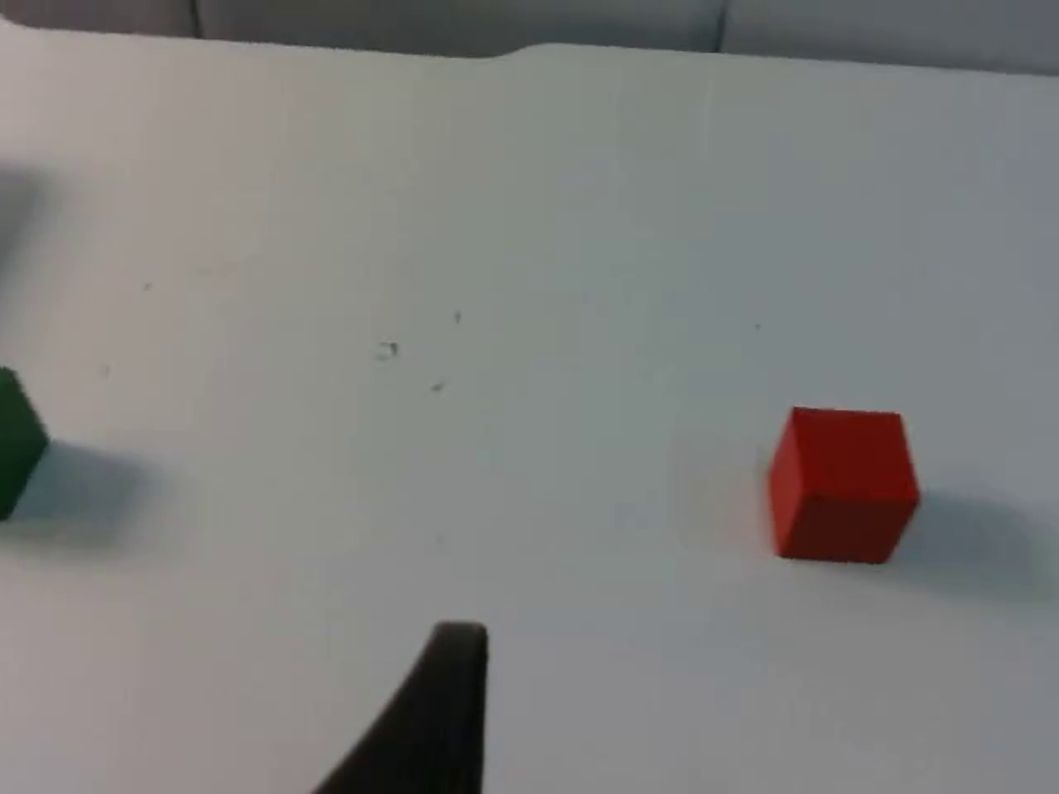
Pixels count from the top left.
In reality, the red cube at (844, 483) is 0.071 meters wide.
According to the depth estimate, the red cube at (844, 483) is 0.431 meters from the camera.
